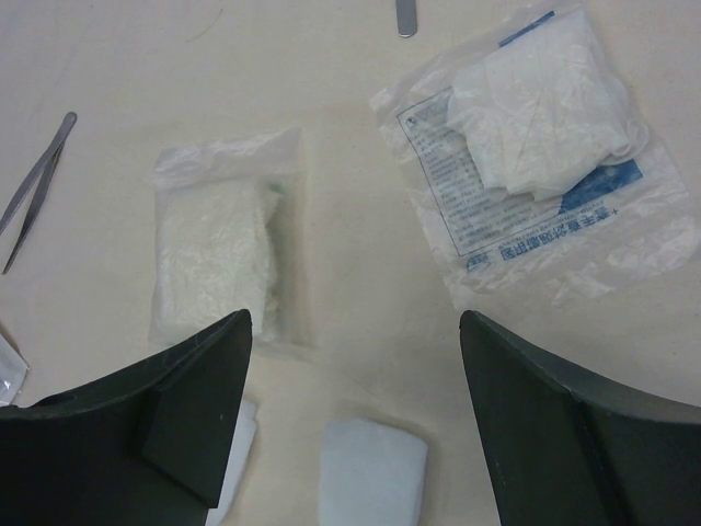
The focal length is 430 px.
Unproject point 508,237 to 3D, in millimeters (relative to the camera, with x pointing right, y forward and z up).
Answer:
(66, 191, 14)

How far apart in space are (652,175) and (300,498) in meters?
0.219

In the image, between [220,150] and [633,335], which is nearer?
[633,335]

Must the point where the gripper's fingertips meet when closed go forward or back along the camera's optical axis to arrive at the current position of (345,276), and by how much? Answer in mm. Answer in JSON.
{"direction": "forward", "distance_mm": 70}

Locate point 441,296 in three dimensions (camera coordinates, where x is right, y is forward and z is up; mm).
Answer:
(38, 201, -12)

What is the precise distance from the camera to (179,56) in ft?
0.908

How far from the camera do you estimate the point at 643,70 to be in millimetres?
177

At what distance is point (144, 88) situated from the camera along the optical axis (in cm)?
28.6

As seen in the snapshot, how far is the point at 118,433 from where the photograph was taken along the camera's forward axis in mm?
68

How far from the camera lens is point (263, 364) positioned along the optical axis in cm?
23.3

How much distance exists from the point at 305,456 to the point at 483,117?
186mm

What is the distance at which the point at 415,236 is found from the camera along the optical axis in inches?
8.17

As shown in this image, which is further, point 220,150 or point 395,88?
point 220,150

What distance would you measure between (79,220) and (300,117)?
0.184 metres

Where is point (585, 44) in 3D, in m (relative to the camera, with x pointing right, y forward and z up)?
(0.093, 0.175, 0.092)

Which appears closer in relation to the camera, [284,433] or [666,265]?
[666,265]

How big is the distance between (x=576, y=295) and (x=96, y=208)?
0.988 feet

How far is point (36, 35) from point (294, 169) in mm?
273

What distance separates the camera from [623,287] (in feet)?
0.570

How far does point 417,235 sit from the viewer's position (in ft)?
0.680

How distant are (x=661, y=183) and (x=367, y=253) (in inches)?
5.04

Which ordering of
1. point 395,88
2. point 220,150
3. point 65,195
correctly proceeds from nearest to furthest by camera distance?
point 395,88
point 220,150
point 65,195

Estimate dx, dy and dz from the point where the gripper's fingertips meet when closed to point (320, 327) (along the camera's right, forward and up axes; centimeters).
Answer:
(-1.9, 7.3, -1.2)

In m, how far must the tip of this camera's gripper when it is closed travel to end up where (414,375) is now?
0.068

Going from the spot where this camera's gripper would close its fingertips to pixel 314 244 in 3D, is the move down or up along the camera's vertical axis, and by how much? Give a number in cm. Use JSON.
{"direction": "up", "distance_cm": 3.1}

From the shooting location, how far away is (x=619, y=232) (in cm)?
17.5

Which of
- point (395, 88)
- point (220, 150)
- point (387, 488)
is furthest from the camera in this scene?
point (220, 150)
